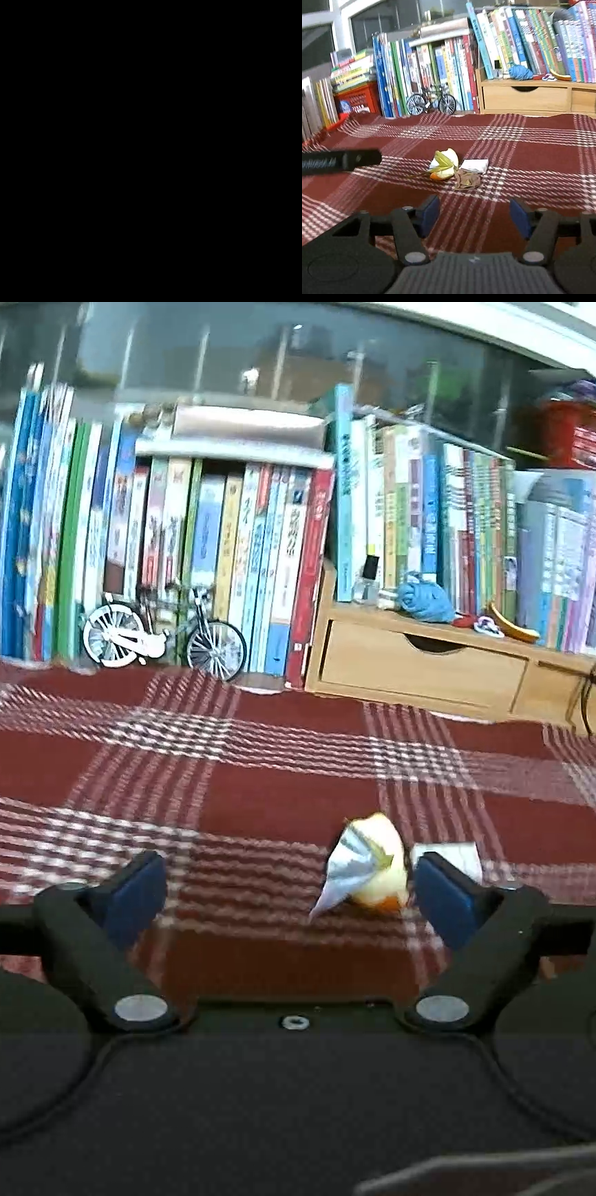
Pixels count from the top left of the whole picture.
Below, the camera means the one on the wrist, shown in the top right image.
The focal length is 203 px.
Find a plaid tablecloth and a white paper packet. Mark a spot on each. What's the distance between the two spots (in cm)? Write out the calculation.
Plaid tablecloth: at (559, 151), depth ≈ 34.0 cm
White paper packet: at (475, 165), depth ≈ 31.9 cm
Offset in the image plane ≈ 15.1 cm
Depth offset = 34.0 - 31.9 = 2.1 cm
Total distance = √(offset in the image plane² + depth offset²) = √(15.1² + 2.1²) = 15.2 cm
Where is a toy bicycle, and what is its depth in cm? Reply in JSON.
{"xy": [431, 102], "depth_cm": 62.1}
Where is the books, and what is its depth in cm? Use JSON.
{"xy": [428, 67], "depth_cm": 58.8}
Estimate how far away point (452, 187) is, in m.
0.295
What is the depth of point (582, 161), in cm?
30.7
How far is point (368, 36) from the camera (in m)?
0.841
